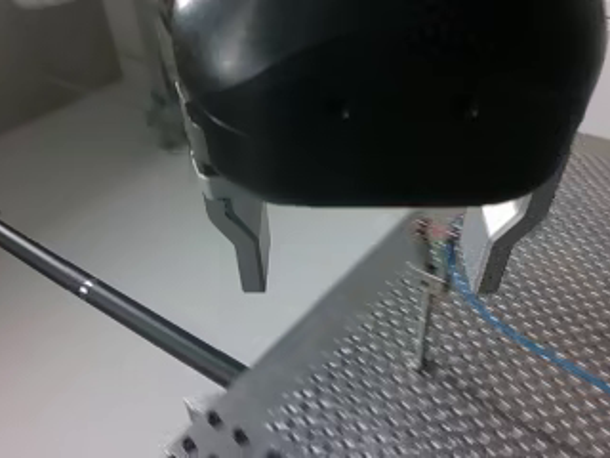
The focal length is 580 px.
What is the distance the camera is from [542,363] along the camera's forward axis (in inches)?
21.01

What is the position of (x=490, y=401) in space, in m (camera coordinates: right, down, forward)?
(0.164, 0.152, 0.505)

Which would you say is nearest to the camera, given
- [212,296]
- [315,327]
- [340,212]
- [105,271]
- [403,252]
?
[315,327]

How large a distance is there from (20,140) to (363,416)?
2.41 m

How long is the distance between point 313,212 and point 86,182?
0.88 meters

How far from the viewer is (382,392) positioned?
0.52 metres

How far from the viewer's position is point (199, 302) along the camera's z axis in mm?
1657

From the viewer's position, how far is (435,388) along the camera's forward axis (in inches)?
20.47

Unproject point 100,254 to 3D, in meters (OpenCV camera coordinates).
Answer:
(-0.643, 0.081, 1.847)

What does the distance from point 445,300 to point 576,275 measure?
15.0 cm

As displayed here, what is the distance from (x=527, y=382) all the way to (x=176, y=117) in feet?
6.50

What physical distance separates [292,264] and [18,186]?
115.3cm

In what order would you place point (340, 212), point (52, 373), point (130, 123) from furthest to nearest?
point (130, 123)
point (340, 212)
point (52, 373)

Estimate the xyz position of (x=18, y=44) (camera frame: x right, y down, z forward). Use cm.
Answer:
(-121.4, -77.9, 252.3)

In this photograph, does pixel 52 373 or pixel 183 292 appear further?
pixel 183 292

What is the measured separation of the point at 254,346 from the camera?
152.4 centimetres

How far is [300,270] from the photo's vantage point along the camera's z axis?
5.666ft

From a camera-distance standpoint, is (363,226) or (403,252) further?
(363,226)

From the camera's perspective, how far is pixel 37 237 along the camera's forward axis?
6.336 feet

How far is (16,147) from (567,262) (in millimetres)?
2363

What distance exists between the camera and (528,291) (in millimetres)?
610

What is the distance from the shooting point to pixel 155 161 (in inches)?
89.79

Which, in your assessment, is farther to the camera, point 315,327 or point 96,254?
point 96,254
